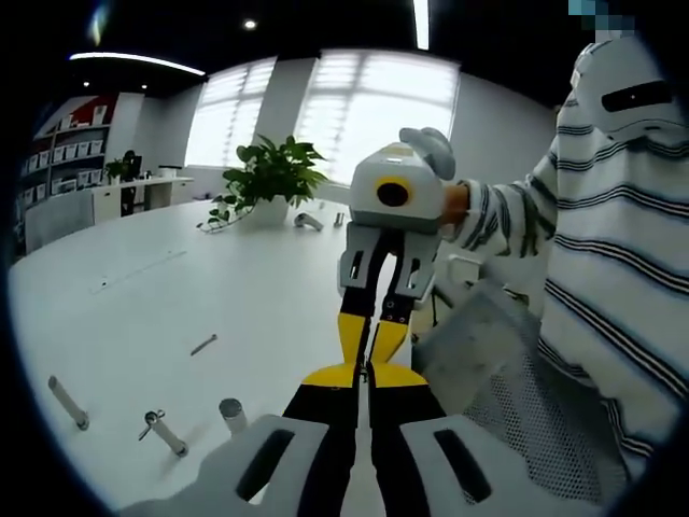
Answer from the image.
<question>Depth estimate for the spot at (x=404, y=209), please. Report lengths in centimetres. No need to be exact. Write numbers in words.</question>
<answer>Seventeen centimetres</answer>
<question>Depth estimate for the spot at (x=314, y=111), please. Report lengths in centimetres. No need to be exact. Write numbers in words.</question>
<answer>Two hundred twenty centimetres</answer>
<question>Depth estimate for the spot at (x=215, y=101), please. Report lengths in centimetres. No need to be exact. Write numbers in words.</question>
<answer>Two hundred forty-one centimetres</answer>
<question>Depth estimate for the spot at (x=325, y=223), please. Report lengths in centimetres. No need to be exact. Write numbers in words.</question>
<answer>One hundred seven centimetres</answer>
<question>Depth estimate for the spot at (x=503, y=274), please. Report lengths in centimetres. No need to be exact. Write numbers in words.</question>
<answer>Two hundred centimetres</answer>
